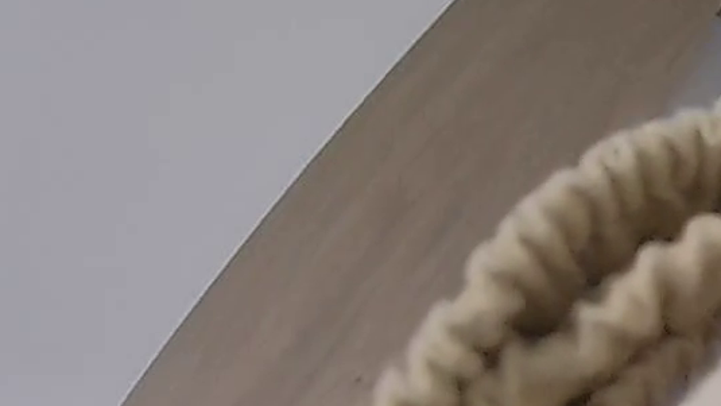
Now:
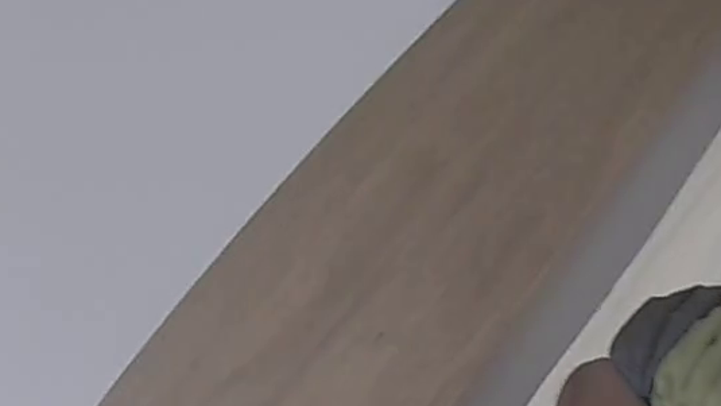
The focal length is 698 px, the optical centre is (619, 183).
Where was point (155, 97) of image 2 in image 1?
[128, 152]
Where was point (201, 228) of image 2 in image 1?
[177, 281]
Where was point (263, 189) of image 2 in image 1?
[236, 239]
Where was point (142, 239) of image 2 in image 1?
[120, 294]
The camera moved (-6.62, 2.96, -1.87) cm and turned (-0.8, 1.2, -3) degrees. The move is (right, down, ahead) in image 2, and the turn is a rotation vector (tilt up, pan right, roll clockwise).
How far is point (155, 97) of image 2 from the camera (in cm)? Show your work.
Same point in image 1: (128, 152)
Lens distortion: too large to triangulate
Depth: about 96.8 cm
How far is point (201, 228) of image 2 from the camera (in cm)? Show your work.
Same point in image 1: (177, 281)
Lens distortion: too large to triangulate
Depth: about 93.0 cm
